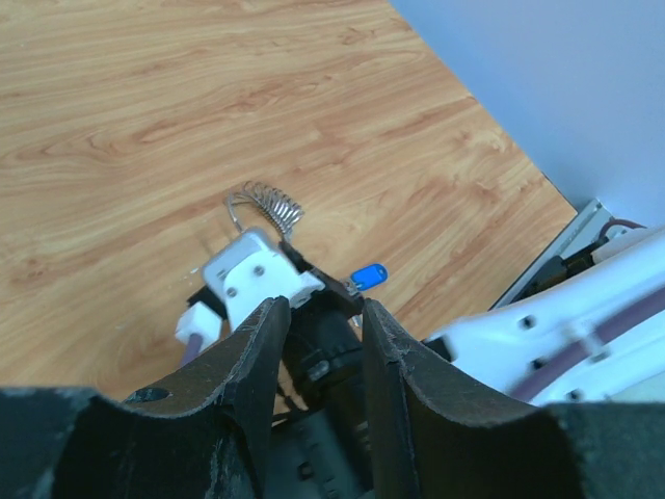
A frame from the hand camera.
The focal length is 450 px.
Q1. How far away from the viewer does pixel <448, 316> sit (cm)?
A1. Approx. 50.6 cm

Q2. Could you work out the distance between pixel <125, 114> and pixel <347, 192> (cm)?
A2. Approx. 25.1 cm

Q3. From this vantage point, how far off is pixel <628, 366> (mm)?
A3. Approx. 180 mm

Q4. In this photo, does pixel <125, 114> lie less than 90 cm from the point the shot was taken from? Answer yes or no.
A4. Yes

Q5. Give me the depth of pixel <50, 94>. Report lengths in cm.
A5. Approx. 42.4 cm

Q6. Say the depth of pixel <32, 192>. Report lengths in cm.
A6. Approx. 37.3 cm

